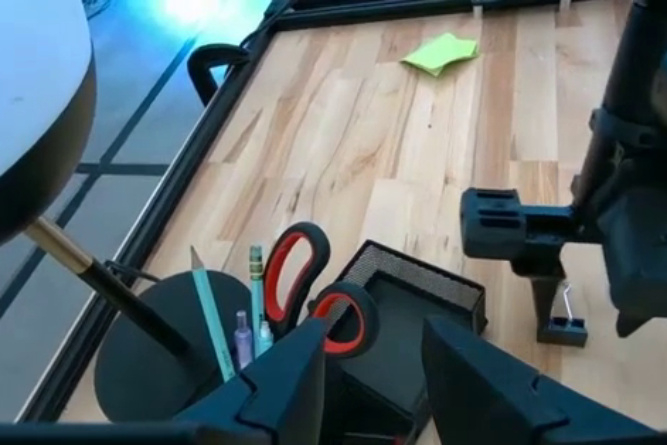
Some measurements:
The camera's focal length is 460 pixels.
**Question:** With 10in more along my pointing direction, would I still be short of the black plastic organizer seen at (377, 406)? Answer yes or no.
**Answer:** No.

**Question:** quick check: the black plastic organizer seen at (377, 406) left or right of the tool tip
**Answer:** Right.

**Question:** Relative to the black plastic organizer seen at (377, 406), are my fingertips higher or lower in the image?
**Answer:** Higher.

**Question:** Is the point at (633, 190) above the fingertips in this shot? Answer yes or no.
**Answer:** Yes.

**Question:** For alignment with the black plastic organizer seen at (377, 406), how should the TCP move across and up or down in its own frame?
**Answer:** Right: 0.8in / down: 6.2in.

